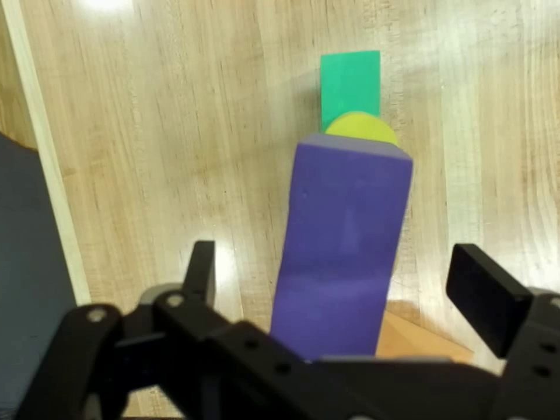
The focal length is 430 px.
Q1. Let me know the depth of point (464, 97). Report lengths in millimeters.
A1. 338 millimeters

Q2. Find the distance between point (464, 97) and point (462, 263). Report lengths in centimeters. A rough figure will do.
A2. 22 centimeters

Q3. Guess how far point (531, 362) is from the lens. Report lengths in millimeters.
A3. 89 millimeters

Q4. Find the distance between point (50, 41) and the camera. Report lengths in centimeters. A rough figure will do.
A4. 38 centimeters

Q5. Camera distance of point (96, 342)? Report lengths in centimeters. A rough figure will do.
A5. 9 centimeters

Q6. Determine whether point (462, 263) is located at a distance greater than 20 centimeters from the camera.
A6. No

